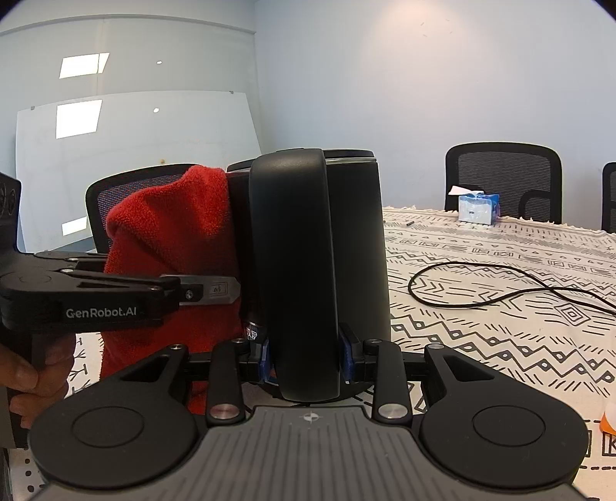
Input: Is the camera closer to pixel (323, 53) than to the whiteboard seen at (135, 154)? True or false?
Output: false
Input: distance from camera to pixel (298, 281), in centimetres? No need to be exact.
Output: I'd estimate 10 cm.
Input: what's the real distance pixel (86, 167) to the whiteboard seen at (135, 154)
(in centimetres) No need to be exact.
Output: About 32 cm.
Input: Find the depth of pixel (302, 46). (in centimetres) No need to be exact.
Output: Close to 167 cm.
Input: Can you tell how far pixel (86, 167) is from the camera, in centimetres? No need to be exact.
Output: 112 cm from the camera.
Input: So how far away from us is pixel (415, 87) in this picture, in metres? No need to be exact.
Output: I'd say 1.31 m.
